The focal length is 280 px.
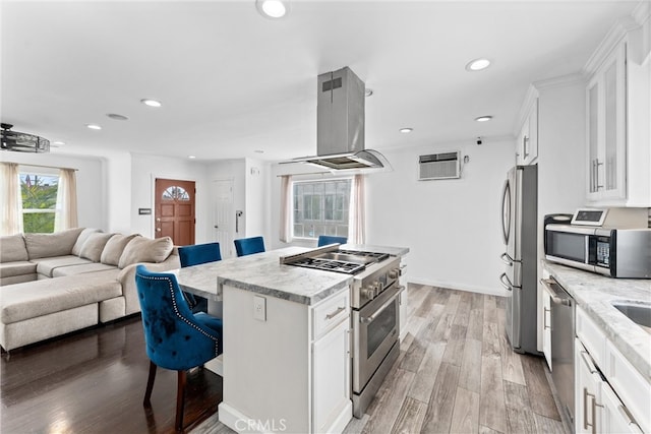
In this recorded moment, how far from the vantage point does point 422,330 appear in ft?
9.82

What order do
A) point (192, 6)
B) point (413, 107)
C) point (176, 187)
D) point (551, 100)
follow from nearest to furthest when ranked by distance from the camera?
point (192, 6)
point (551, 100)
point (413, 107)
point (176, 187)

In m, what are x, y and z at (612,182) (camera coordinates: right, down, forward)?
(1.82, -0.22, 1.74)

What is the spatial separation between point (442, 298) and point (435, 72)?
3098 millimetres

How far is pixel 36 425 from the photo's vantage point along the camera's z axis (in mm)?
1673

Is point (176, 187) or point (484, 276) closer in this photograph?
point (484, 276)

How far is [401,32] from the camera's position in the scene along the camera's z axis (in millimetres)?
1641

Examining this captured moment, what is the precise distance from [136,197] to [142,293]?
4835 millimetres

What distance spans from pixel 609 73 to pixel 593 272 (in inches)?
51.1

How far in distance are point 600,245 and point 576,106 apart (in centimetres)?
124

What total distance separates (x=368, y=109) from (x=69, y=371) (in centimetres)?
359

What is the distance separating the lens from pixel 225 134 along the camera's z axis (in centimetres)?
407

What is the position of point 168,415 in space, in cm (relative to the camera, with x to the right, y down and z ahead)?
(-101, 127, 176)

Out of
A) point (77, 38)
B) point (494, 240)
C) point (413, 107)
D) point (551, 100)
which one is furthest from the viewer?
point (494, 240)

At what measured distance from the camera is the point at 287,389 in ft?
4.70

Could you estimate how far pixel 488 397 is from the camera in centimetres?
193

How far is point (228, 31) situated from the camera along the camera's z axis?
1640mm

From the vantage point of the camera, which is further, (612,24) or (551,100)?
(551,100)

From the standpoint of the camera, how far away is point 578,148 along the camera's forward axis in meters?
2.21

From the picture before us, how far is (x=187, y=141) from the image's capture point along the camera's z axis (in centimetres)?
449

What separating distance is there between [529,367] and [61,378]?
148 inches

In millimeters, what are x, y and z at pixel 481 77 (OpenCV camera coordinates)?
(1261, -1125, 2221)

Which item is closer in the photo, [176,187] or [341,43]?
[341,43]
